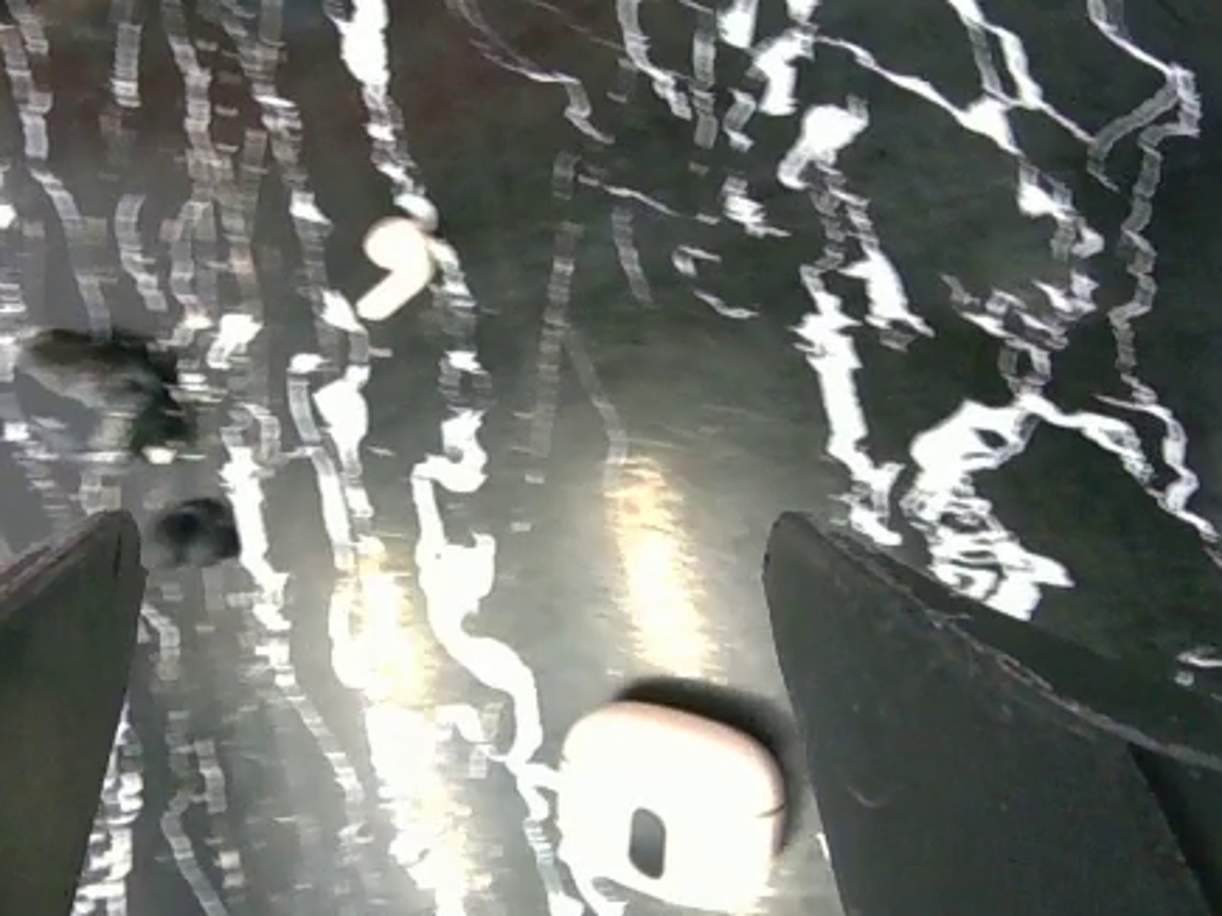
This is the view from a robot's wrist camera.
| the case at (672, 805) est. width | 5.5 centimetres |
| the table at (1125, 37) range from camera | 22.5 centimetres |
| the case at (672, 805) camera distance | 26.2 centimetres |
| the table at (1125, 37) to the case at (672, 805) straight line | 19.6 centimetres |
